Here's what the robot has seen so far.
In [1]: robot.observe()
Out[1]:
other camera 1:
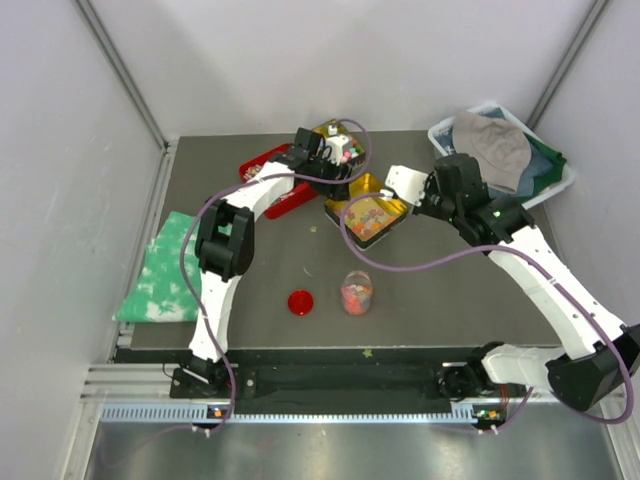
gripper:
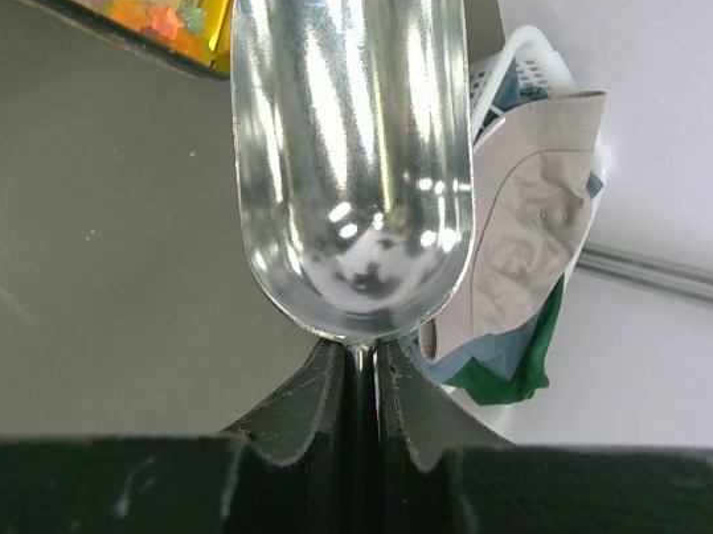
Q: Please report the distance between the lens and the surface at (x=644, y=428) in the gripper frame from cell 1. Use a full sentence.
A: The distance from the camera to the surface at (x=644, y=428) in the gripper frame from cell 1 is 50.4 centimetres.
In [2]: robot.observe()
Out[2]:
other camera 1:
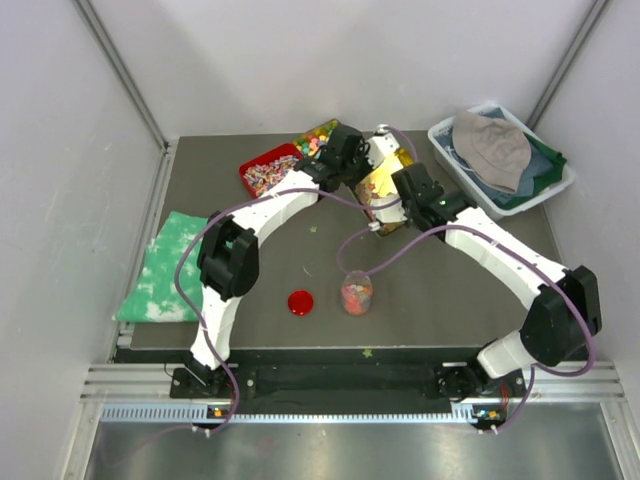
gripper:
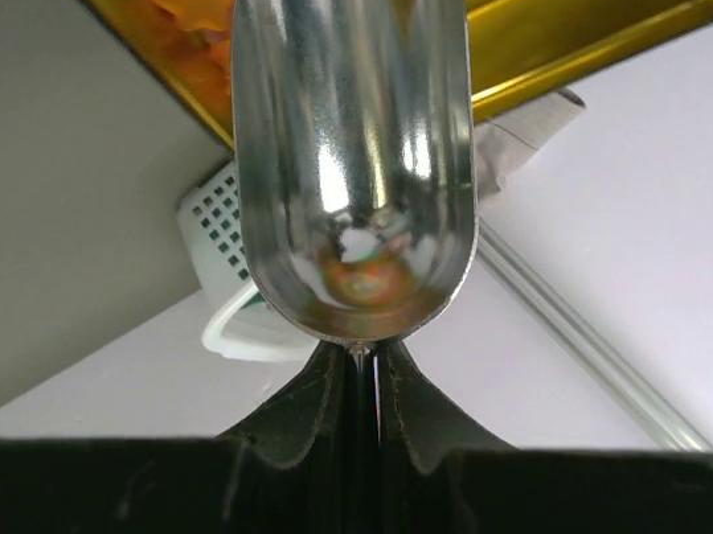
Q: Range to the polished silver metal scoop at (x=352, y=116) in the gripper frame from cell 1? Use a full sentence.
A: By my estimate, the polished silver metal scoop at (x=352, y=116) in the gripper frame from cell 1 is 11.4 centimetres from the camera.
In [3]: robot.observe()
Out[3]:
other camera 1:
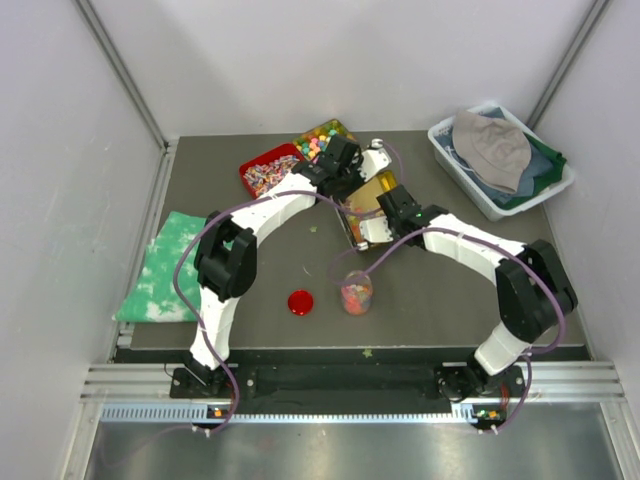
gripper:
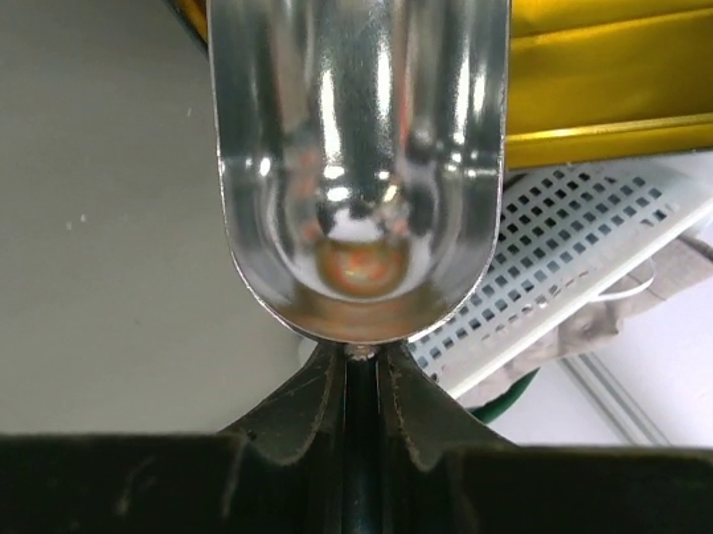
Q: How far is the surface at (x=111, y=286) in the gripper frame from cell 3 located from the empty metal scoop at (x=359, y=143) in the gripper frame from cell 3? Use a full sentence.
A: The surface at (x=111, y=286) in the gripper frame from cell 3 and the empty metal scoop at (x=359, y=143) in the gripper frame from cell 3 are 14.9 centimetres apart.
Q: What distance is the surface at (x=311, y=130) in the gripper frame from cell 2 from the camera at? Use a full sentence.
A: The surface at (x=311, y=130) in the gripper frame from cell 2 lies at roughly 11.2 centimetres from the camera.
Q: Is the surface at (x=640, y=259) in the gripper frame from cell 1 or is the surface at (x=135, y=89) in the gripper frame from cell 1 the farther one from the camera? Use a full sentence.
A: Depth comparison of the surface at (x=640, y=259) in the gripper frame from cell 1 and the surface at (x=135, y=89) in the gripper frame from cell 1: the farther is the surface at (x=640, y=259) in the gripper frame from cell 1.
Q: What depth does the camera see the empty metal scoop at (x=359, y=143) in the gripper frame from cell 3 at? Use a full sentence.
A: Relative to the camera, the empty metal scoop at (x=359, y=143) in the gripper frame from cell 3 sits at a depth of 12.1 centimetres.
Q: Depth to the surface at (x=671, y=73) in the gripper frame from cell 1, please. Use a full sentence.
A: The z-distance from the camera to the surface at (x=671, y=73) in the gripper frame from cell 1 is 47.5 centimetres.
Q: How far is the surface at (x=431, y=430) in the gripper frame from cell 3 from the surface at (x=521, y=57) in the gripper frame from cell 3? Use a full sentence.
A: As the crow flies, the surface at (x=431, y=430) in the gripper frame from cell 3 to the surface at (x=521, y=57) in the gripper frame from cell 3 is 15.0 centimetres.
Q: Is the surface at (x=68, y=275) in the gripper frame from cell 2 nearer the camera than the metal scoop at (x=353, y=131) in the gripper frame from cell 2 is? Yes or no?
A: No
